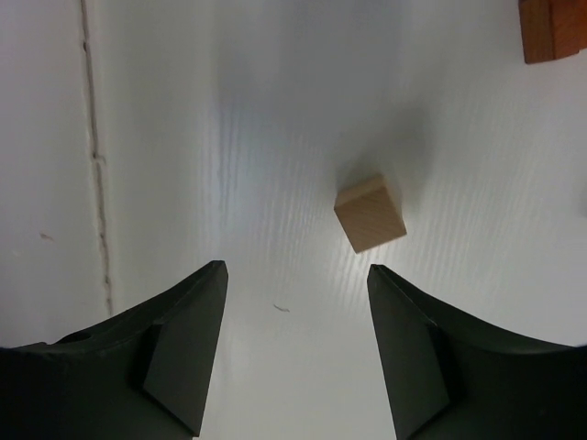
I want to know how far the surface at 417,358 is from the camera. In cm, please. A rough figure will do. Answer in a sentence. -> Along the camera's viewing axis, the surface at 417,358 is 9 cm out.
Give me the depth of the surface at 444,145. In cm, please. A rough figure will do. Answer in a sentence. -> The z-distance from the camera to the surface at 444,145 is 20 cm.
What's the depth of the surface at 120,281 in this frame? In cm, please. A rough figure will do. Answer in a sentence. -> The image puts the surface at 120,281 at a depth of 26 cm.
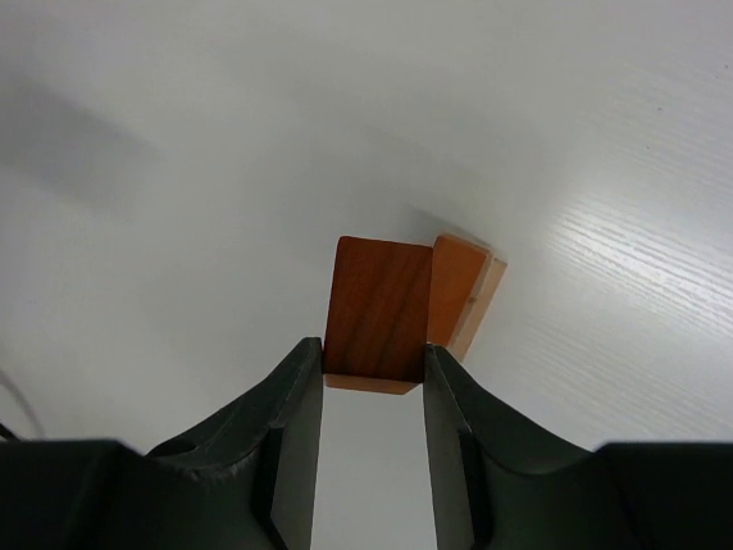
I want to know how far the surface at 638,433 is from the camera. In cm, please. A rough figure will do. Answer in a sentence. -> Along the camera's viewing axis, the surface at 638,433 is 33 cm out.
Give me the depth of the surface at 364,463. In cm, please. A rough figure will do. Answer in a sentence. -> The z-distance from the camera to the surface at 364,463 is 40 cm.
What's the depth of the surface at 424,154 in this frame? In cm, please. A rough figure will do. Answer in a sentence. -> The image puts the surface at 424,154 at a depth of 35 cm.
